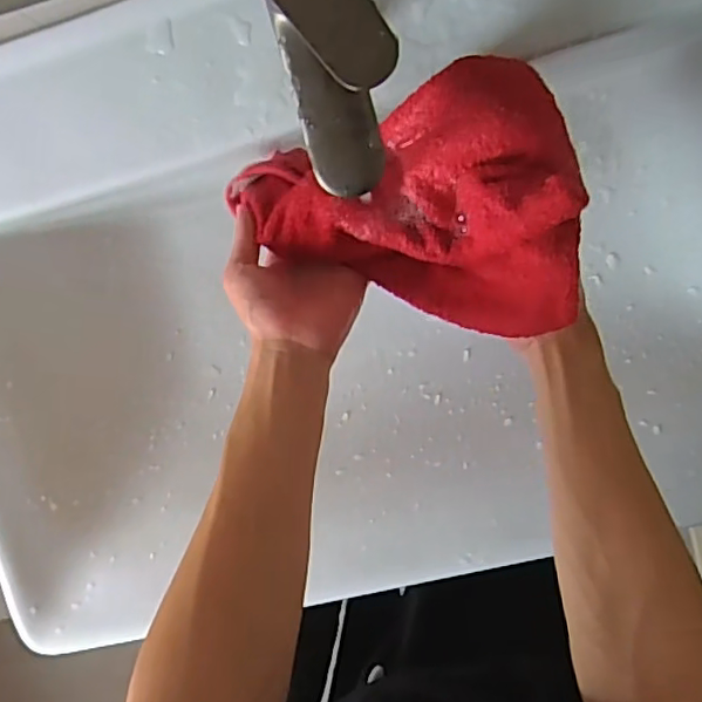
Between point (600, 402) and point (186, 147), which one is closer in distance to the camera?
point (600, 402)

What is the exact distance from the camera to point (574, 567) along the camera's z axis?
0.414 metres

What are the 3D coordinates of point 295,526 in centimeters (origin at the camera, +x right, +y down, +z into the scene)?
(-3.3, 10.6, 41.2)

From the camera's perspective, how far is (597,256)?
2.062 ft

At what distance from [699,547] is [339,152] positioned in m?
1.286

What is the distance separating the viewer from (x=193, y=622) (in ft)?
1.169

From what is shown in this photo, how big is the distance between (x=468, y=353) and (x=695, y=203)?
0.769 ft

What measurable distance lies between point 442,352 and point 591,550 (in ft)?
0.871

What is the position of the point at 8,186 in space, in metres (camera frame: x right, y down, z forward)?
(-0.286, -0.137, 0.565)

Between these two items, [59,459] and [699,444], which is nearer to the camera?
[699,444]

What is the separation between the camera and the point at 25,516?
605 mm

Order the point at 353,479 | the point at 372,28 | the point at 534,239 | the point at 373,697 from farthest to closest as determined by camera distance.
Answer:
1. the point at 353,479
2. the point at 373,697
3. the point at 534,239
4. the point at 372,28

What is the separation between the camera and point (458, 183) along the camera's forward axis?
46.4cm

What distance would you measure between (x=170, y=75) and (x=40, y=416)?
1.051 feet

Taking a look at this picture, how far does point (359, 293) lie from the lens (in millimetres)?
504

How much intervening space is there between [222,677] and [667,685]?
9.04 inches

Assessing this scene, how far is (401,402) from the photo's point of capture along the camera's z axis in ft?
2.065

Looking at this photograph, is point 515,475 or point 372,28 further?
point 515,475

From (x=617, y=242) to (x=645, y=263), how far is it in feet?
0.102

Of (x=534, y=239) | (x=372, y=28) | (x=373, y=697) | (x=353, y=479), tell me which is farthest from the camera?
(x=353, y=479)

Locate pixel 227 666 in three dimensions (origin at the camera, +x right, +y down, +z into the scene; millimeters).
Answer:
(-62, 159, 345)

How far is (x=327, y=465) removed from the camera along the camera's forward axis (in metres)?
0.610

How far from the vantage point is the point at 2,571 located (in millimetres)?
607
